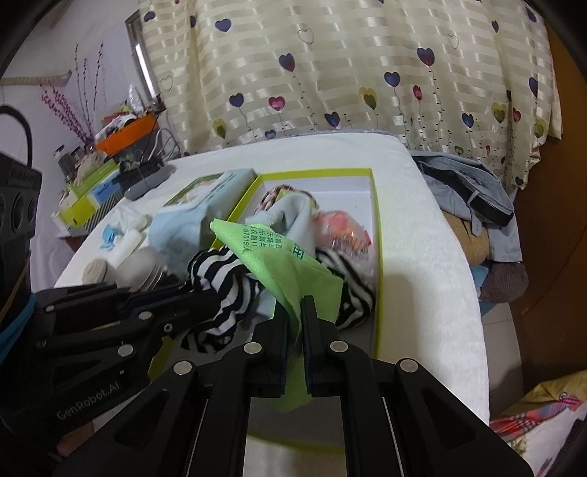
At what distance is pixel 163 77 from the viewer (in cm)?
45.6

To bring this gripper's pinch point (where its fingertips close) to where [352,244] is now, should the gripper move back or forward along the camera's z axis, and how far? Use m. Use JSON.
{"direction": "forward", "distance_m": 0.057}

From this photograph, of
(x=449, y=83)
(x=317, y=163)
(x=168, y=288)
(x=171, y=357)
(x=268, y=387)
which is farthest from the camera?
(x=449, y=83)

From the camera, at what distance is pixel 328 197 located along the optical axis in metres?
0.280

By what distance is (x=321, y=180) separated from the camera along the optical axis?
280 mm

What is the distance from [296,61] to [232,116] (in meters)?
0.260

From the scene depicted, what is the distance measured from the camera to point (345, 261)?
172mm

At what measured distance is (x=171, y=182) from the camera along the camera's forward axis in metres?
0.483

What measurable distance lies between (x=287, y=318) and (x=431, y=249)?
16.8 cm

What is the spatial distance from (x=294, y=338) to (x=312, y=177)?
0.223m

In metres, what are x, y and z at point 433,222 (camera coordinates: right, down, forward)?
(0.157, -0.026, 0.214)

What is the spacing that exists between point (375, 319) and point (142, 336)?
133 mm

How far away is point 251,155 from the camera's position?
0.456 meters

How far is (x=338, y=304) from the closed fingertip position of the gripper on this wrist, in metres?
0.031

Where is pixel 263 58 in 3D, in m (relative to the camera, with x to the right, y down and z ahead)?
(-0.084, -0.556, 0.497)

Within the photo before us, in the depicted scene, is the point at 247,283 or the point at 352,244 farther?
the point at 352,244

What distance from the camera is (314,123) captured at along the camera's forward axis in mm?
649

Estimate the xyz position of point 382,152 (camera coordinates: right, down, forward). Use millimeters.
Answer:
(161, -166, 355)

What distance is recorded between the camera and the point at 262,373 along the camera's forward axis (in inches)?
2.74

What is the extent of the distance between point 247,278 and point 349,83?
25.39 inches

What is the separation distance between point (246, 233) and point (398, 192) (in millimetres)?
225

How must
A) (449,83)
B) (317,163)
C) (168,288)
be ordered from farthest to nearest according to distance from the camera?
(449,83), (317,163), (168,288)

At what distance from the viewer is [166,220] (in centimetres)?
21.2

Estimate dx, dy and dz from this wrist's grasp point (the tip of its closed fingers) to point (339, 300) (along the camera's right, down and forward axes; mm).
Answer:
(30, -1, 13)

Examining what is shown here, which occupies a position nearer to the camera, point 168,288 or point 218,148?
point 168,288

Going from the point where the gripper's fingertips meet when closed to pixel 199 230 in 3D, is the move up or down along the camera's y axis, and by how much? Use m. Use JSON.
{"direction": "up", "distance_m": 0.052}
